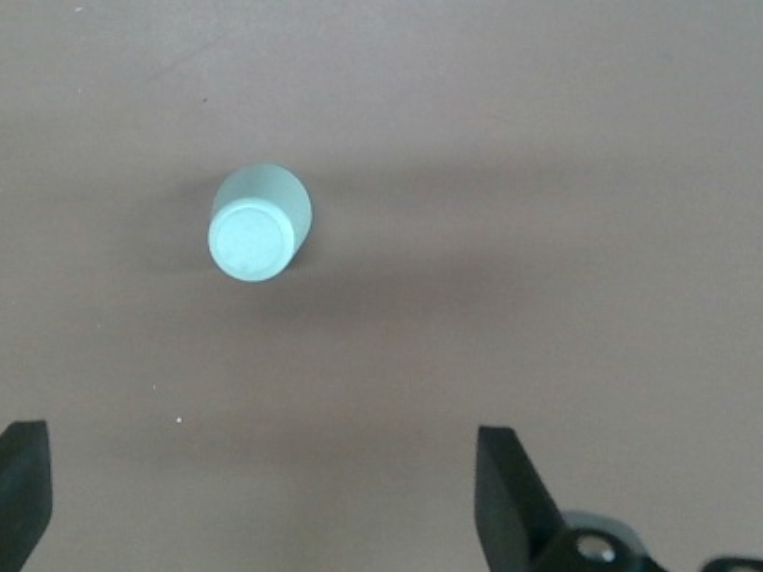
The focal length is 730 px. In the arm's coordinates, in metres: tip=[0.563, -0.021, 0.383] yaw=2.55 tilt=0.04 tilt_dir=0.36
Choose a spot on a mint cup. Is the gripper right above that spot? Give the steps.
Mint cup: pixel (262, 223)
Going straight down, the gripper lands at: (310, 185)
Error right in the image: about -0.028 m
Error up in the image: about -0.009 m
Image right, in the arm's axes = (cos(yaw), sin(yaw)) = (cos(2.55), sin(2.55)) = (-0.830, 0.558)
Image up, in the arm's axes = (-sin(yaw), cos(yaw)) = (-0.558, -0.830)
Move = error right * image right + error up * image up = -0.028 * (-0.830, 0.558) + (-0.009) * (-0.558, -0.830) = (0.028, -0.008) m
Goal = tip + move = (0.563, -0.021) + (0.028, -0.008) = (0.591, -0.029) m
Distance to move = sqrt(0.028^2 + (-0.008)^2) = 0.029 m
Lined up (within 0.02 m)? 0.029 >= 0.02, so no
